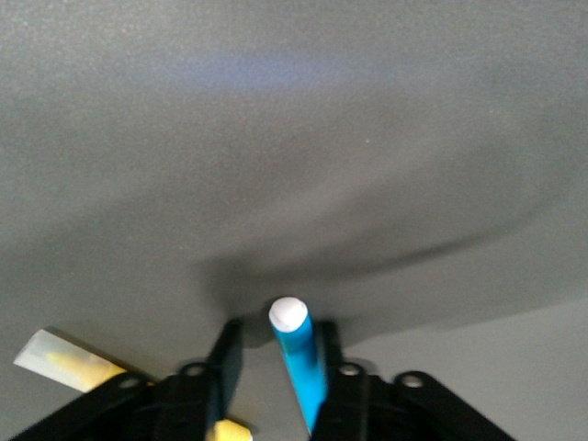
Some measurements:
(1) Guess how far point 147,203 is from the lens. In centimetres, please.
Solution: Point 147,203 has a depth from the camera of 11.3 cm.
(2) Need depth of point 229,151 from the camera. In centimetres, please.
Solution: The image puts point 229,151 at a depth of 10.2 cm.
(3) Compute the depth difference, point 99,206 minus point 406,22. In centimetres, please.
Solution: The distance from the camera to point 99,206 minus the distance to point 406,22 comes out to 3.1 cm.
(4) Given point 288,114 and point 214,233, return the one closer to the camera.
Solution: From the camera's viewpoint, the closer of point 288,114 and point 214,233 is point 288,114.
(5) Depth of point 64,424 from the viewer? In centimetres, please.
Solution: The camera sees point 64,424 at a depth of 9.4 cm.
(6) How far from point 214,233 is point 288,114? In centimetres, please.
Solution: The real-world distance between point 288,114 and point 214,233 is approximately 4.8 cm.
